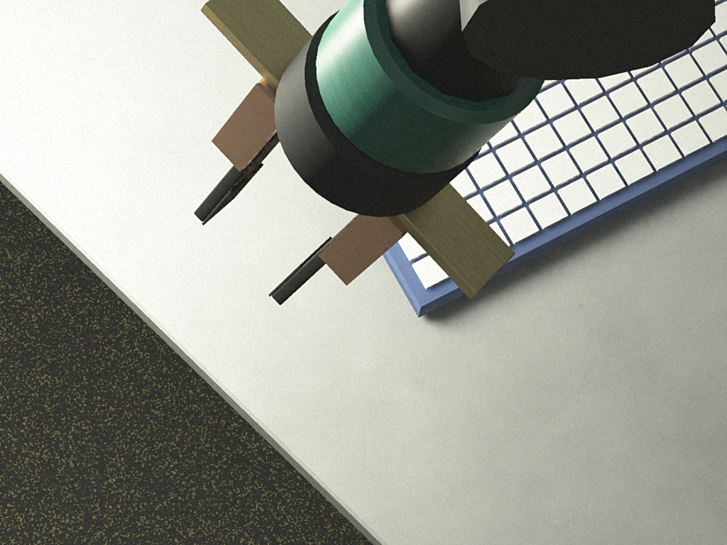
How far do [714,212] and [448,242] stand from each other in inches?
17.91

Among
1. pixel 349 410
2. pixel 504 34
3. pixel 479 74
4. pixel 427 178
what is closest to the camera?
pixel 504 34

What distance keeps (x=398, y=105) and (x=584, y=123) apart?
0.504m

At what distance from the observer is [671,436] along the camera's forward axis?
970 mm

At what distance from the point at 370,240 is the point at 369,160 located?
61 mm

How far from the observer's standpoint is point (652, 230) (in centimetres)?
100.9

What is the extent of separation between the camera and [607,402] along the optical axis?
0.975m

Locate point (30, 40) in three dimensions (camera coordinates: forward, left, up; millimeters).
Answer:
(1044, 199, 139)

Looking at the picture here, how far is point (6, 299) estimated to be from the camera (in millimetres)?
1934

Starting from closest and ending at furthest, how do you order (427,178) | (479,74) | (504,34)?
(504,34) < (479,74) < (427,178)

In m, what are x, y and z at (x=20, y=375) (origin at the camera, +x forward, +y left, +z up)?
(1.906, 0.374, -0.112)

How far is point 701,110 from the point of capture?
3.323 feet

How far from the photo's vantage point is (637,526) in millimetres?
953

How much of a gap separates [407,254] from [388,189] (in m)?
0.422

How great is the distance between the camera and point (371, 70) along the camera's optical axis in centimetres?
52.0

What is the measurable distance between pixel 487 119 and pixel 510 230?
1.534 ft

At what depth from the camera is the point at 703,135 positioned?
3.307 ft

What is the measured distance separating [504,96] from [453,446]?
1.528ft

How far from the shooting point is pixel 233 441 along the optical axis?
74.22 inches

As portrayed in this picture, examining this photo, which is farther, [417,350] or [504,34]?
[417,350]

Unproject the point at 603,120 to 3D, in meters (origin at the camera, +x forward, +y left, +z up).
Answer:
(1.010, -0.139, 0.088)

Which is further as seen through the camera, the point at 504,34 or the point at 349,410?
the point at 349,410
